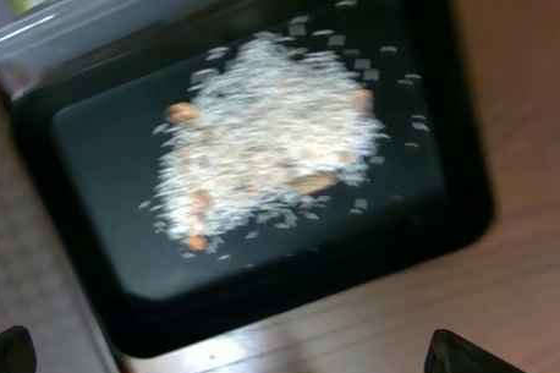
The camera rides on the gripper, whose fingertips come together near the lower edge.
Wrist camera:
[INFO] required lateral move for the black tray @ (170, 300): left
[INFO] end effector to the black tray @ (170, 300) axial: 0.179 metres
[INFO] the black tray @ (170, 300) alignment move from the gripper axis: 0.043 metres to the left / 0.112 metres down
